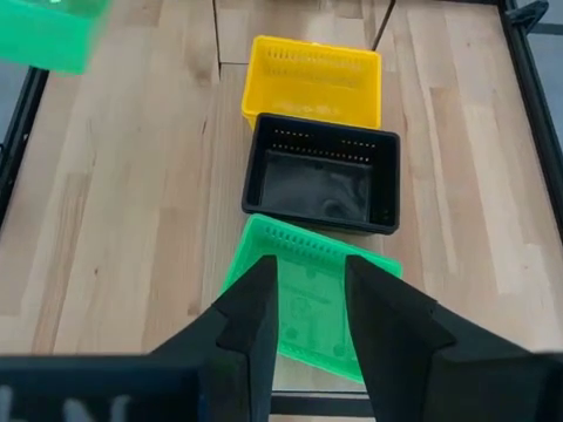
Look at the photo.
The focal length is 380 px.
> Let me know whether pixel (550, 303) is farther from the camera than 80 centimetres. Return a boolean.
False
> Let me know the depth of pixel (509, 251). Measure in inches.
19 inches
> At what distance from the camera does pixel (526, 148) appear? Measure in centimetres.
54 centimetres
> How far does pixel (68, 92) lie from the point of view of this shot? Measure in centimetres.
52 centimetres
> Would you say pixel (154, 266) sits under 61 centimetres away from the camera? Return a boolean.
True
